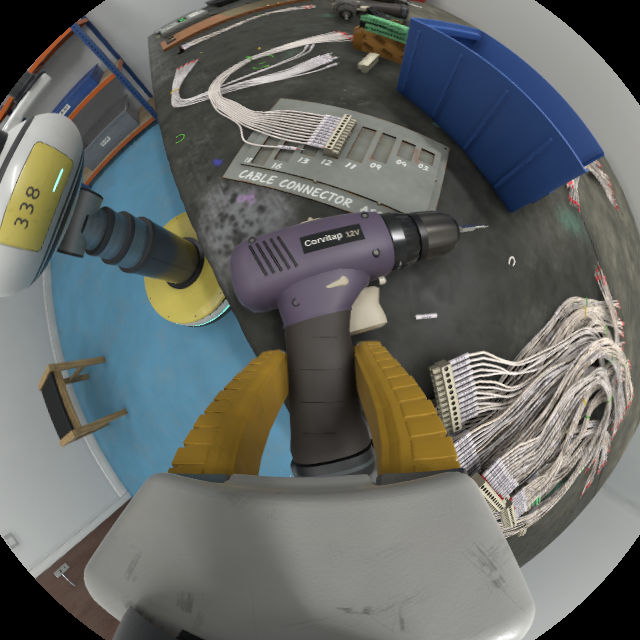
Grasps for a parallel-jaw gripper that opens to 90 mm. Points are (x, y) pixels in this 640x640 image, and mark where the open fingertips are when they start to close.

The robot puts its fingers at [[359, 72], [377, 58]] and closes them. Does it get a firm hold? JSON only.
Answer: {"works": false, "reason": "blocked"}

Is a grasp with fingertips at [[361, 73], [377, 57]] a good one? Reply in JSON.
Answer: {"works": false, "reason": "blocked"}

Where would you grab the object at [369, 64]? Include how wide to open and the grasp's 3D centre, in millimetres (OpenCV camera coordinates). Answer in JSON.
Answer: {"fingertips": [[357, 61], [380, 67]], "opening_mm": 37, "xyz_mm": [75, -392, 193]}

